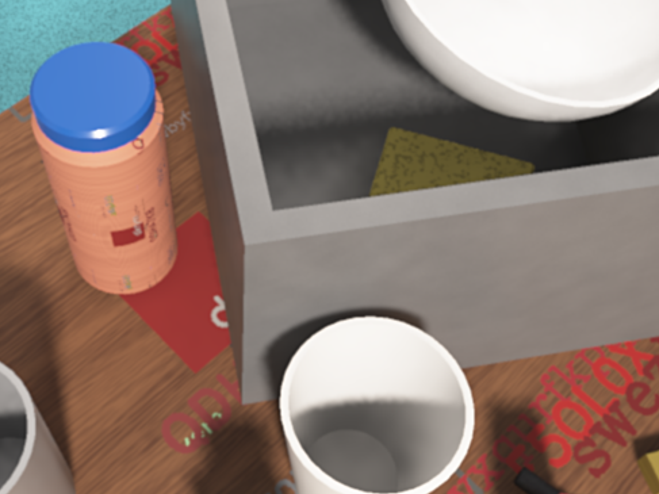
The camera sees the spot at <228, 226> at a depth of 40 centimetres.
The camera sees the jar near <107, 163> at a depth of 39 centimetres.
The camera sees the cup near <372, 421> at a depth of 46 centimetres.
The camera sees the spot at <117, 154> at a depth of 40 centimetres.
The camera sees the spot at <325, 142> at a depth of 57 centimetres.
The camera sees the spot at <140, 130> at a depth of 39 centimetres.
